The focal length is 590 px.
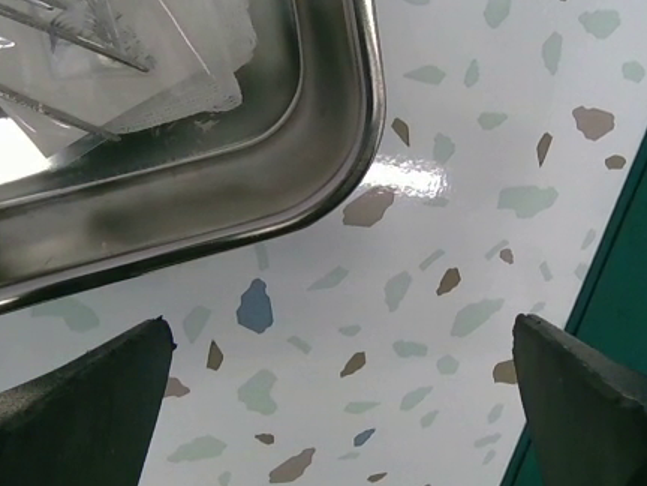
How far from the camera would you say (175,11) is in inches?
5.45

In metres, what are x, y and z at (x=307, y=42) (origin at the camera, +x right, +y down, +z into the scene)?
(-0.004, -0.056, 0.163)

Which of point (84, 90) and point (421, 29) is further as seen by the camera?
point (421, 29)

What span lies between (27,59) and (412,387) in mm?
180

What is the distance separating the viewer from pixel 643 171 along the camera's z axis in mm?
222

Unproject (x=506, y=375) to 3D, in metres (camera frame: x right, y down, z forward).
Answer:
(0.082, 0.059, 0.256)

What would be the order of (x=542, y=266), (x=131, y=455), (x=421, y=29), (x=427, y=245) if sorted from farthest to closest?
(x=542, y=266), (x=427, y=245), (x=421, y=29), (x=131, y=455)

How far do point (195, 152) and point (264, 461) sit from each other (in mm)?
133

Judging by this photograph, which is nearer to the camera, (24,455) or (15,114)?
(24,455)

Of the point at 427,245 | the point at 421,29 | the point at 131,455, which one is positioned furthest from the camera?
the point at 427,245

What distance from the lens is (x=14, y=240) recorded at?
167mm

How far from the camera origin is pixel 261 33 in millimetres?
161

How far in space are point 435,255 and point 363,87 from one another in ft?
0.323

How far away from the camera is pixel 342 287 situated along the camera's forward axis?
0.687ft

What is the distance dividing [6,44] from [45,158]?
0.029 metres

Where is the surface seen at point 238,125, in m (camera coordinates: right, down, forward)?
(-0.024, -0.034, 0.171)

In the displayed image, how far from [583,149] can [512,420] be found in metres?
0.135

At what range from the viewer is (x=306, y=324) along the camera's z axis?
0.698 ft

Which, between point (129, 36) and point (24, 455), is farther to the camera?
point (129, 36)

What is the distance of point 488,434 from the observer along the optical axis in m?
0.271

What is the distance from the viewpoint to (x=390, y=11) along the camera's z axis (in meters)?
0.168

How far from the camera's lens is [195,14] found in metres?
0.140

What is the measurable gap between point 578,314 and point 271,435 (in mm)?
141
